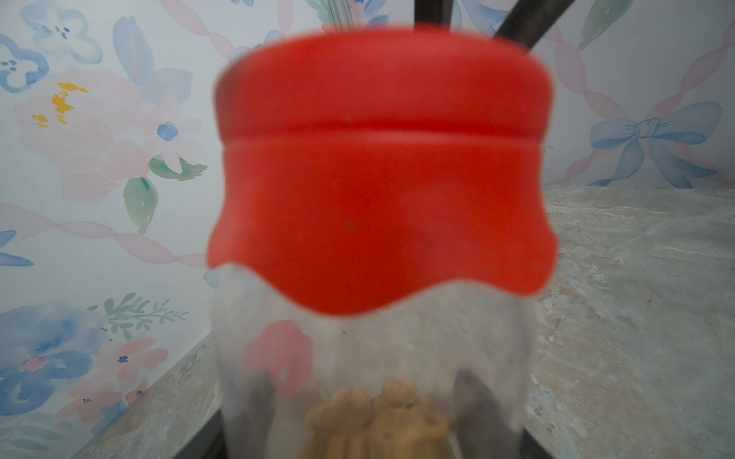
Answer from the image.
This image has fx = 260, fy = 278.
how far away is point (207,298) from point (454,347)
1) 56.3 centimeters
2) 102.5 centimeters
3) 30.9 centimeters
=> 1
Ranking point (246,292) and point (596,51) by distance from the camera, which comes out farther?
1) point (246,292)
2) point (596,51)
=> 2
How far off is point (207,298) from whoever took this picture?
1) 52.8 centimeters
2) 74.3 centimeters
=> 1
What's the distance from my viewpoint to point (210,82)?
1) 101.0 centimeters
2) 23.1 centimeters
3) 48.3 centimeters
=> 3
